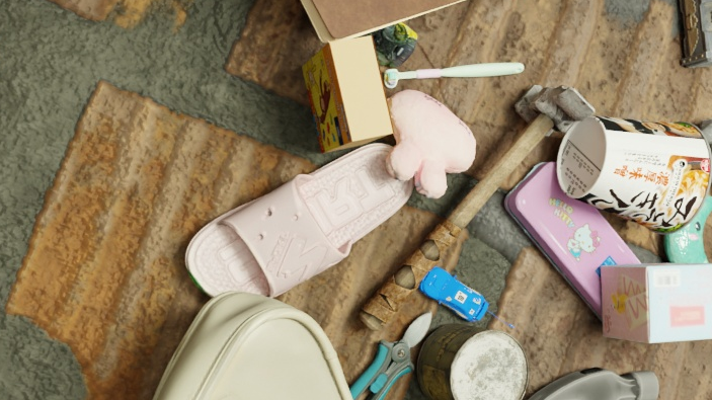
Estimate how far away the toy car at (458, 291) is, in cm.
94.5
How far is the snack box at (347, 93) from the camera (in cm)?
87.4
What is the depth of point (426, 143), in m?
0.90
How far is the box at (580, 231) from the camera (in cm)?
101.2
